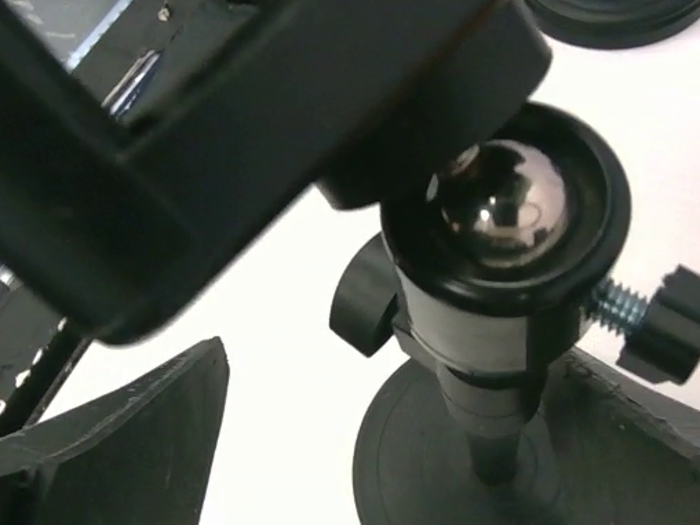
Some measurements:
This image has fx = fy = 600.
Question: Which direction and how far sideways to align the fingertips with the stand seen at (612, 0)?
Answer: right by 4.8 inches

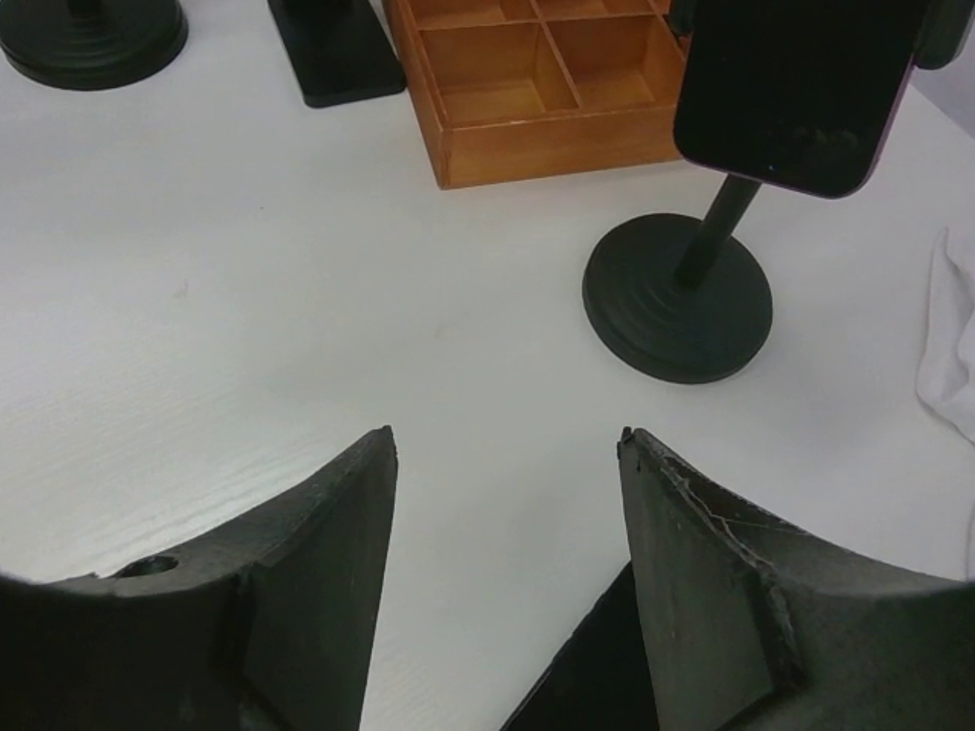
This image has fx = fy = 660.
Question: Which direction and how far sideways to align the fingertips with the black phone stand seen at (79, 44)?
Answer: left by 10.8 inches

